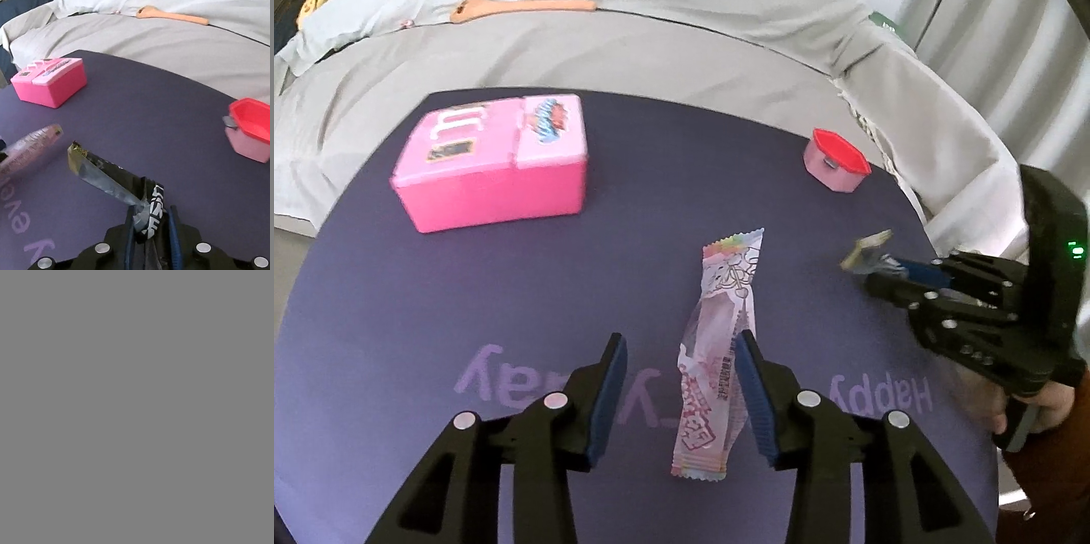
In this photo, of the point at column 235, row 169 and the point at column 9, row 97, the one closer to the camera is the point at column 235, row 169.
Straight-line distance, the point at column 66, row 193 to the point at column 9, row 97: 27.1 cm.
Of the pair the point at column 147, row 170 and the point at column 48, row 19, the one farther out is the point at column 48, row 19.
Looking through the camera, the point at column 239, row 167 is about 15.4 cm away.
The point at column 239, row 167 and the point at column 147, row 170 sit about 8.6 cm from each other.
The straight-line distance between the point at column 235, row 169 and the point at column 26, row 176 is 20.3 cm.
